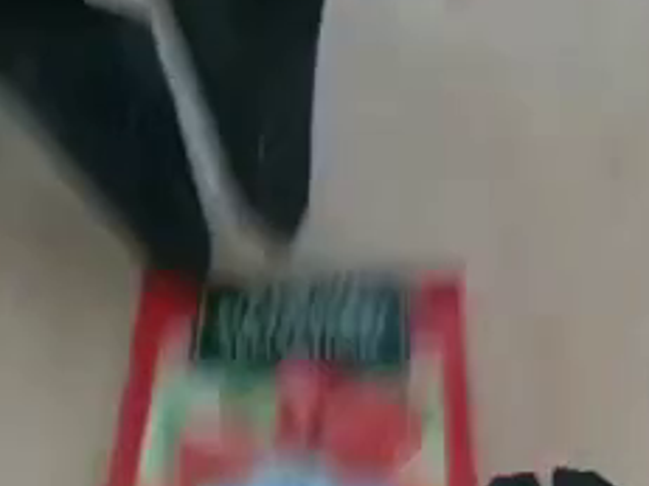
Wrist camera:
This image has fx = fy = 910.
The range from the camera to the point at (x=459, y=1) is 0.280 meters.
Measured from the camera, the point at (x=627, y=74) is 0.251 meters away.
The camera's distance to the point at (x=293, y=299) comes out to 0.191 meters.
The camera's distance to the point at (x=164, y=186) comes out to 0.191 meters.
